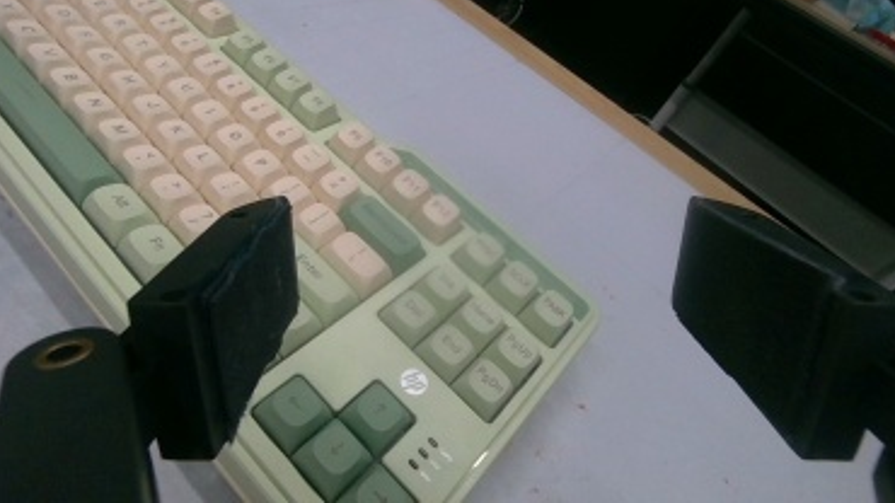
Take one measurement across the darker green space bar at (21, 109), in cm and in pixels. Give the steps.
Physical size ≈ 1.8 cm
Edge pixels: (7, 121), (44, 90)
Apparent size = √((44 − 7)² + (121 − 90)²) = 48 px
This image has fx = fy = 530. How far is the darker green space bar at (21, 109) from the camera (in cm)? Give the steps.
Depth = focal length × physical size / apparent size = 530 × 1.8 / 48 = 19.9 cm
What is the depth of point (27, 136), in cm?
20.3
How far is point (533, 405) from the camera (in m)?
0.20
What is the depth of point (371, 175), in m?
0.24
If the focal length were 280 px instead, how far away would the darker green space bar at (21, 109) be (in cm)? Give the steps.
Depth = focal length × physical size / apparent size = 280 × 1.8 / 48 = 10.5 cm
